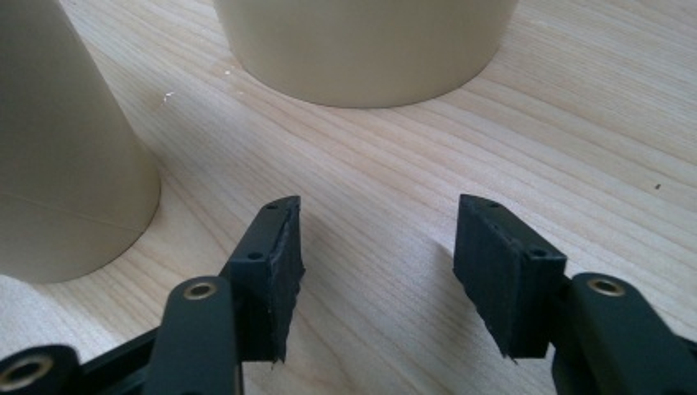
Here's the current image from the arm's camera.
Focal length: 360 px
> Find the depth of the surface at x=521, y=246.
Around 0.066 meters.
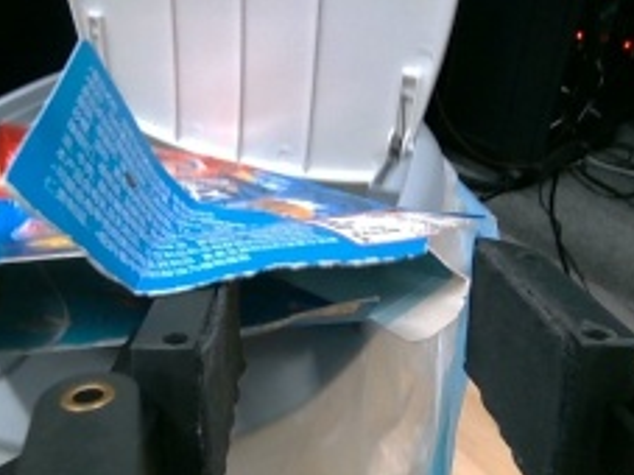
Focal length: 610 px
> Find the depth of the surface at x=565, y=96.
Around 1.764 meters.
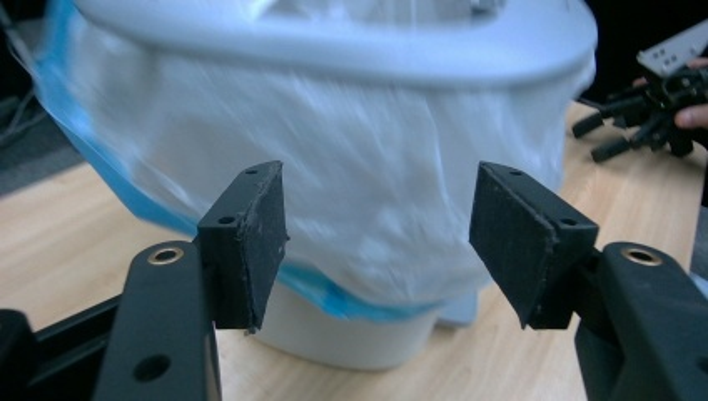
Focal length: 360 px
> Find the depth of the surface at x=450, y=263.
Around 0.137 meters.
